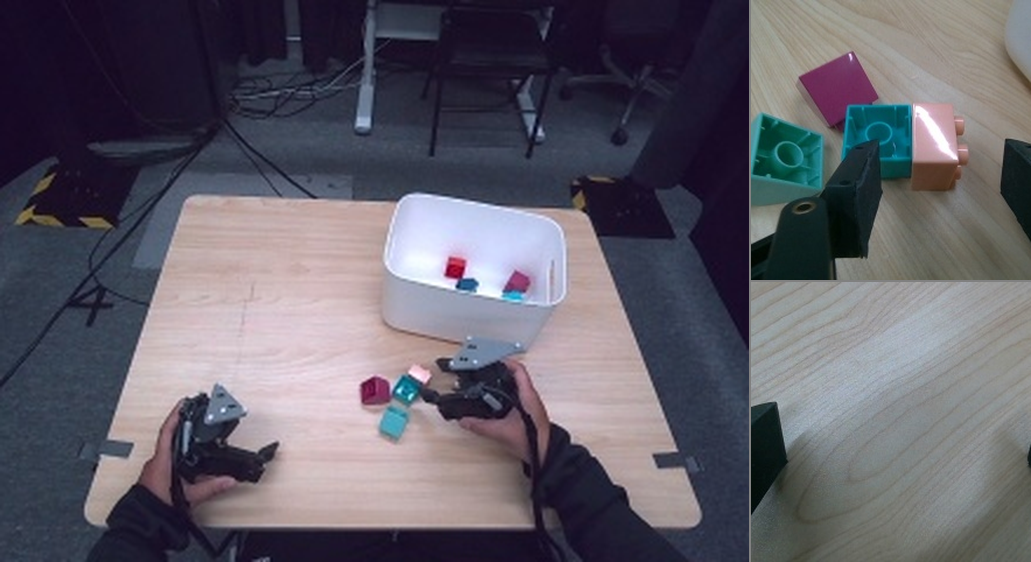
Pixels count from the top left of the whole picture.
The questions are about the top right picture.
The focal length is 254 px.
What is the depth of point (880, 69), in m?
0.17
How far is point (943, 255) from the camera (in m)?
0.11
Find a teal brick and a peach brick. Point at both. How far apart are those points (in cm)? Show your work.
Teal brick: pixel (896, 165), depth ~ 11.4 cm
Peach brick: pixel (933, 145), depth ~ 10.7 cm
Difference in the image plane ~ 1.9 cm
Depth difference = 11.4 - 10.7 = 0.7 cm
Straight-line distance = sqrt(difference in the image plane**2 + depth difference**2) = sqrt(1.9**2 + 0.7**2) = 2.0 cm
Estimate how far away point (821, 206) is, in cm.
6.4
